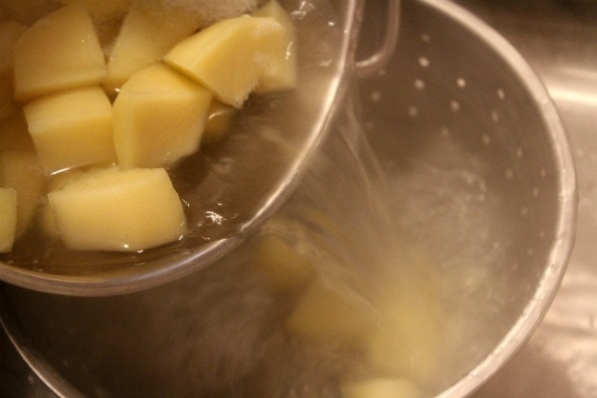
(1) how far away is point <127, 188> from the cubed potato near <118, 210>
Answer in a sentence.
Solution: The straight-line distance between the cubed potato near <118, 210> and point <127, 188> is 0.8 cm.
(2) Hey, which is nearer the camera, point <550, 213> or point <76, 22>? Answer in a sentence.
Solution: The nearer to the camera, of point <550, 213> and point <76, 22>, is point <76, 22>.
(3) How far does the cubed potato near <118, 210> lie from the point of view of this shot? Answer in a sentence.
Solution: From the look of it, the cubed potato near <118, 210> is 33.4 cm from the camera.
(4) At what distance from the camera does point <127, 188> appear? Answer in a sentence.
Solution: The estimated depth of point <127, 188> from the camera is 33.3 cm.
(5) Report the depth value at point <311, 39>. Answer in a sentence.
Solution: In this image, the depth of point <311, 39> is roughly 38.1 cm.
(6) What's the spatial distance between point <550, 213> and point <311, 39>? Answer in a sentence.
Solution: The segment joining point <550, 213> and point <311, 39> has a length of 12.4 cm.
